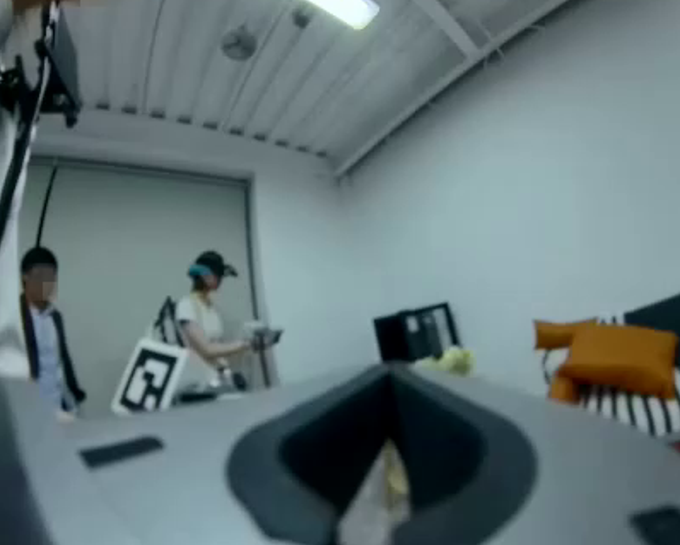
Query: Where along the depth axis is the spot at (183, 62), counting from the camera?
a) 4.6 feet b) 2.9 feet
Result: a
Query: What's the z-distance of the spot at (347, 313) from the camera?
a) 2.3 feet b) 8.6 feet c) 4.5 feet
Result: b
Query: How much larger is the depth of the spot at (308, 105) than that of the spot at (199, 274)?
a) 0.5 feet b) 0.8 feet c) 1.1 feet
Result: c
Query: how far away is the spot at (308, 105) from the spot at (347, 313)
a) 3.2 feet b) 6.7 feet c) 14.1 feet
Result: b
Query: Is the spot at (455, 282) nearer to the camera than the spot at (299, 176), or the other way round?
a) the spot at (455, 282) b) the spot at (299, 176)
Result: a
Query: How far does the camera sit from the spot at (393, 48)?
a) 19.2 feet b) 2.5 feet c) 4.9 feet d) 9.7 feet
Result: c
Query: Please give distance of the spot at (199, 274) from the spot at (299, 176).
a) 4.9 feet b) 9.2 feet
Result: a
